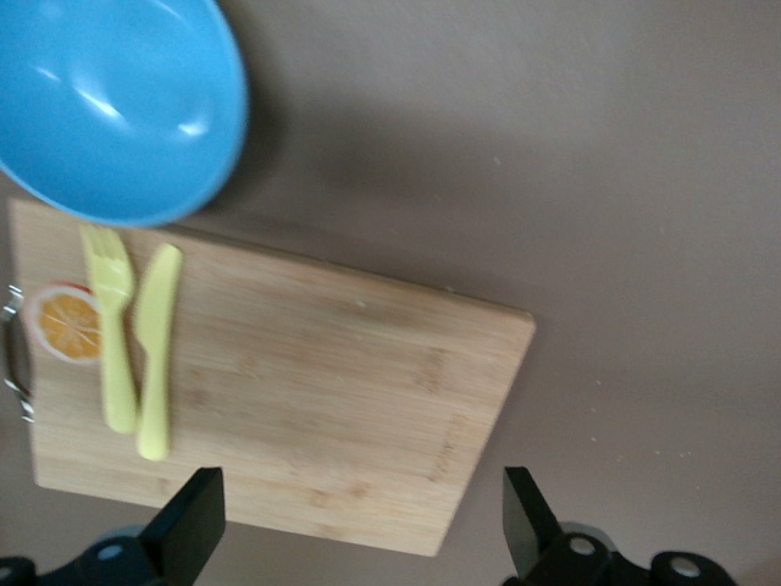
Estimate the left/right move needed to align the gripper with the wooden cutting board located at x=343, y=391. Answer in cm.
Left by 2.5 cm
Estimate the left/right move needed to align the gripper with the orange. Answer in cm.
Left by 20.3 cm
